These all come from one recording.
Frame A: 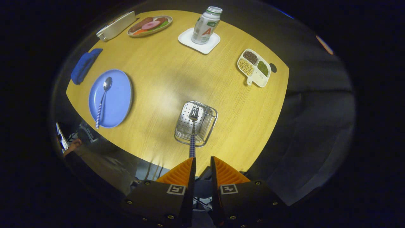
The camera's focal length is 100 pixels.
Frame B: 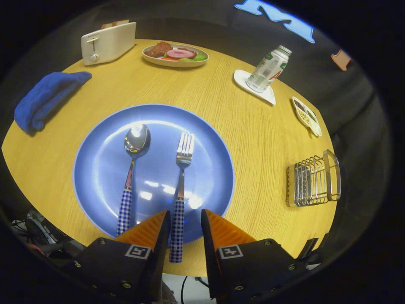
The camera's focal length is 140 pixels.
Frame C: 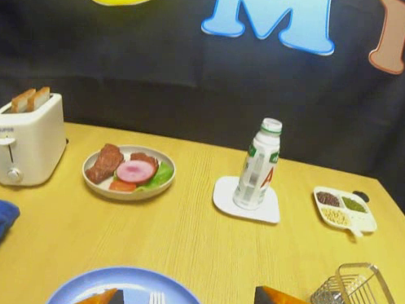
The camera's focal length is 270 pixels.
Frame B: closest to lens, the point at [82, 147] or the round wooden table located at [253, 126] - the point at [82, 147]
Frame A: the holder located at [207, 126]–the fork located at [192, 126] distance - 4.6 centimetres
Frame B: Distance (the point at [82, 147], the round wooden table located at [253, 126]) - 28.6 centimetres
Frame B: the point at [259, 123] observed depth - 27.0 centimetres
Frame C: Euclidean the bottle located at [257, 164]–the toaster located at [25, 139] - 43.1 centimetres
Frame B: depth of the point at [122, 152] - 15.6 centimetres
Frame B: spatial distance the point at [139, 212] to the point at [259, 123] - 27.9 centimetres
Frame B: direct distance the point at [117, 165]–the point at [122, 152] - 2.1 centimetres
